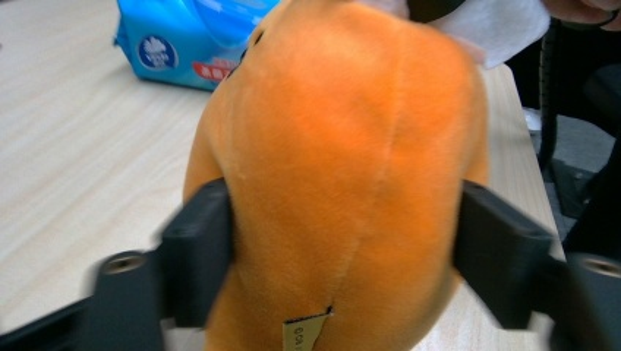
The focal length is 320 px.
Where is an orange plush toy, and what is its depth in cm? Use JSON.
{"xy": [341, 135], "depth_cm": 7.2}
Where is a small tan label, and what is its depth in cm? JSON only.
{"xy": [300, 328], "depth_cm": 8.0}
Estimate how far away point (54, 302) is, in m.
0.148
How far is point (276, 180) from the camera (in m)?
0.075
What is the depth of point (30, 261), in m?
0.161
